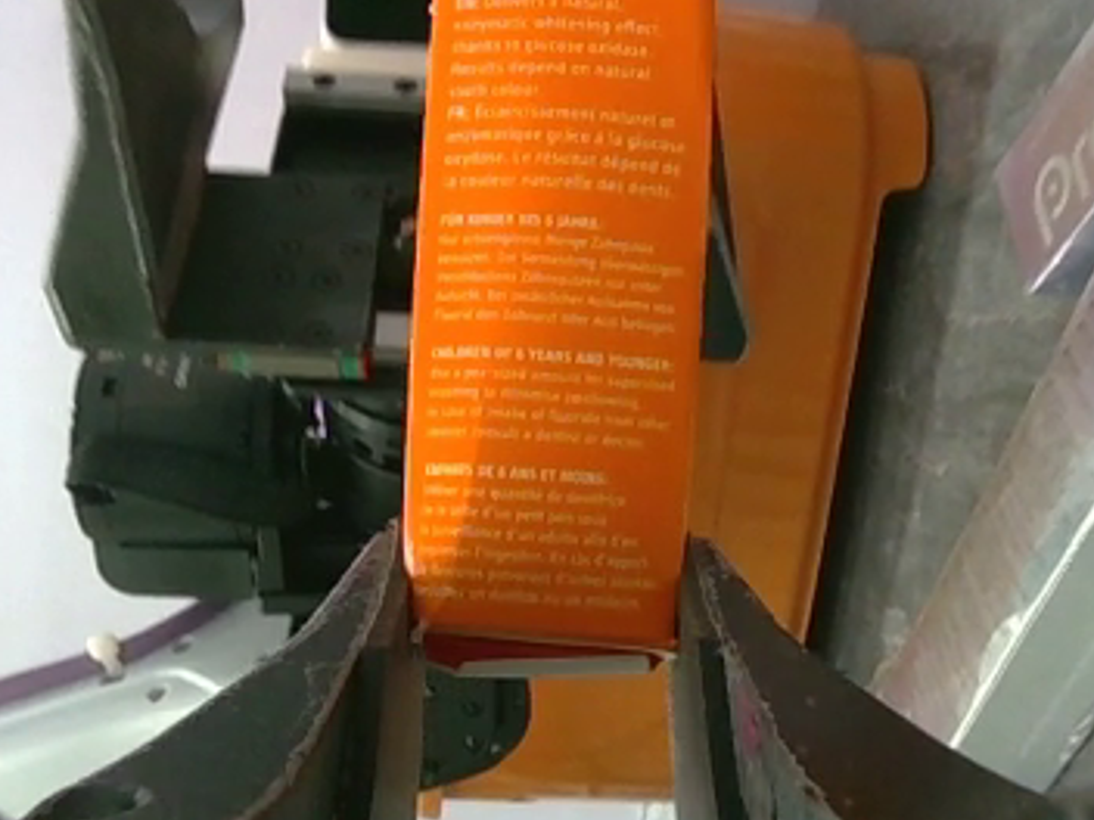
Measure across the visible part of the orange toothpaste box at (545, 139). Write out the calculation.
Physical size ≈ 3.1 cm
Opposite edges: (427, 132), (709, 150)
Size in pixels = √((709 − 427)² + (150 − 132)²) = 283 px
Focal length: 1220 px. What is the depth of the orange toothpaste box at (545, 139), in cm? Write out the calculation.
Distance = focal length × physical size ÷ size in pixels = 1220 × 3.1 ÷ 283 = 13.4 cm
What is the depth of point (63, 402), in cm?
70.0
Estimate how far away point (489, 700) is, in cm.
35.3
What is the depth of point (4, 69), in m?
0.649
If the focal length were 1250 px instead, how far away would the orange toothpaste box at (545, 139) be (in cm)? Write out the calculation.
Distance = focal length × physical size ÷ size in pixels = 1250 × 3.1 ÷ 283 = 13.7 cm
